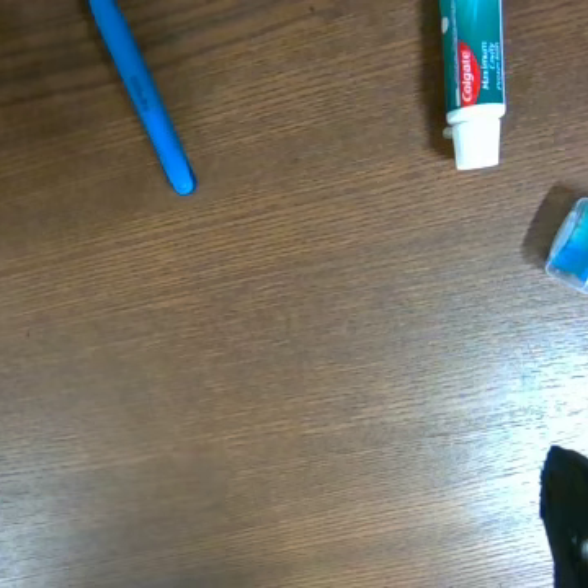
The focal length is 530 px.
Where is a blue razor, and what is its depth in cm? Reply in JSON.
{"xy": [129, 64], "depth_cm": 22.2}
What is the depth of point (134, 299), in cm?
25.6
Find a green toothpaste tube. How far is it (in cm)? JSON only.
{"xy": [477, 84], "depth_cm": 20.3}
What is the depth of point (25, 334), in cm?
26.5
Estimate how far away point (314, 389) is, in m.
0.255
